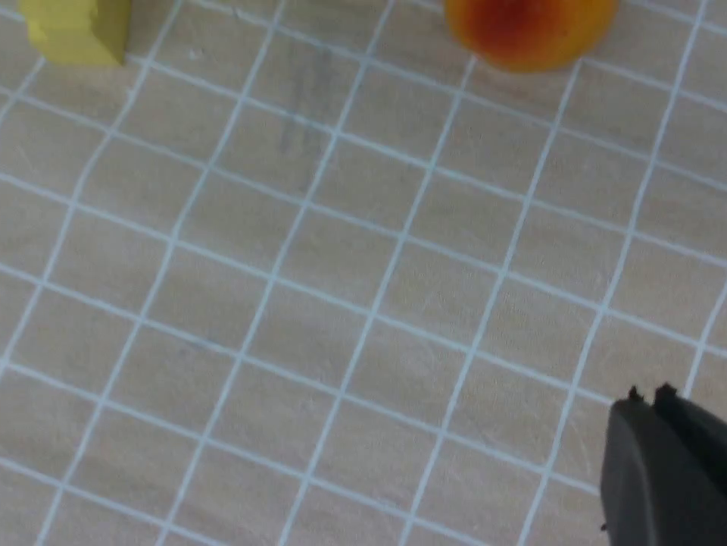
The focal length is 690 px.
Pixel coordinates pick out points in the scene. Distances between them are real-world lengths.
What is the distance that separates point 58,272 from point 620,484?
0.982 ft

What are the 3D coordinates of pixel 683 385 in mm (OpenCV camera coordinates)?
(147, 52, 313)

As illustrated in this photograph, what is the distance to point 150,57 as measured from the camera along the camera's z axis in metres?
0.353

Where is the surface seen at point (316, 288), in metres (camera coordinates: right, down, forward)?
(-0.023, 0.007, 0.327)

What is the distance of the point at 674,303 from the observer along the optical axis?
32.0 centimetres

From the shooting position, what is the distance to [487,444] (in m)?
0.311

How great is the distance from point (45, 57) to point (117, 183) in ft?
0.238

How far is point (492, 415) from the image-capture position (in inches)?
12.34

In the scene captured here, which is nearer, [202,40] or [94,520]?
[94,520]

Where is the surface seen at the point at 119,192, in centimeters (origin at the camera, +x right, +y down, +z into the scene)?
(-11.8, -3.9, 33.7)

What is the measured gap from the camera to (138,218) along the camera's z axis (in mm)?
336

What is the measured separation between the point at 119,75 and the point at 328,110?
105mm

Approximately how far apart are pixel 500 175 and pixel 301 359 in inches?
5.21

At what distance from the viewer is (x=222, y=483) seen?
0.313 meters

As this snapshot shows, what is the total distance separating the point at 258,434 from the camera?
316 millimetres

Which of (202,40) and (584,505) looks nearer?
(584,505)

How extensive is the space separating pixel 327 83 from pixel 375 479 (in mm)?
196

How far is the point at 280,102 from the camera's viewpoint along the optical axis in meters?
0.351

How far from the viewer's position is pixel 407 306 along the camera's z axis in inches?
12.73

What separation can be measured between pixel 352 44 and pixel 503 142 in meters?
0.093
